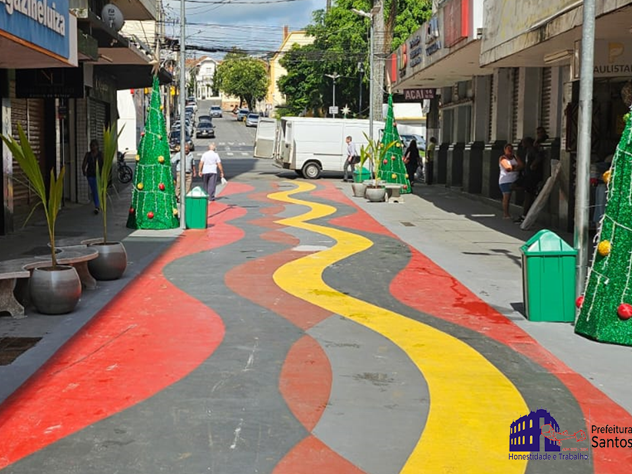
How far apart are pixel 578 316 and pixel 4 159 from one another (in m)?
12.1

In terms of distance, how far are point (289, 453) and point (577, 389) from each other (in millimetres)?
2711

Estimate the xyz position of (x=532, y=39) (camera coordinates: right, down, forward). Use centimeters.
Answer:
(373, -340, 1496)

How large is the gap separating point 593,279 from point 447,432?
318 centimetres

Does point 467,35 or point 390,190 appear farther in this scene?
point 390,190

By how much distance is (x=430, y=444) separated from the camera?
5497mm

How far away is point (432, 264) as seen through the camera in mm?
13656

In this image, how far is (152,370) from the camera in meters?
7.13

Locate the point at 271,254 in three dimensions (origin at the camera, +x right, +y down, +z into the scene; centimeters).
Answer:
(-76, 30, 1457)

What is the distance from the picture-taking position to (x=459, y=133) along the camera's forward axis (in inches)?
1230

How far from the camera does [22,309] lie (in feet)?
30.4

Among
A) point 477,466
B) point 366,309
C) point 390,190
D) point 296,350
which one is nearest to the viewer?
point 477,466

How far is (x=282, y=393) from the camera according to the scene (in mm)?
6518

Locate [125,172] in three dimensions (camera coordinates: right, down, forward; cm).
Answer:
(-766, -258, 3415)

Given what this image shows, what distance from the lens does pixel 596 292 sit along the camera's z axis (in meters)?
8.27

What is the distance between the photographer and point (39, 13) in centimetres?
1242

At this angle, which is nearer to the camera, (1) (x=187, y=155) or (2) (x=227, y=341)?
(2) (x=227, y=341)

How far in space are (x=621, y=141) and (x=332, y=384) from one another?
381cm

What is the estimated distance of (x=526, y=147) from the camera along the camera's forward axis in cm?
1957

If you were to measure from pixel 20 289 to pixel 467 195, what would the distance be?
20.0 meters

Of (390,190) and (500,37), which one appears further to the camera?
(390,190)

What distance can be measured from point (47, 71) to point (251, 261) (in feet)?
25.1

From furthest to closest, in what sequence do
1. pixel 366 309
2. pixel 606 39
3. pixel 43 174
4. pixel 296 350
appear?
pixel 43 174 > pixel 606 39 > pixel 366 309 > pixel 296 350
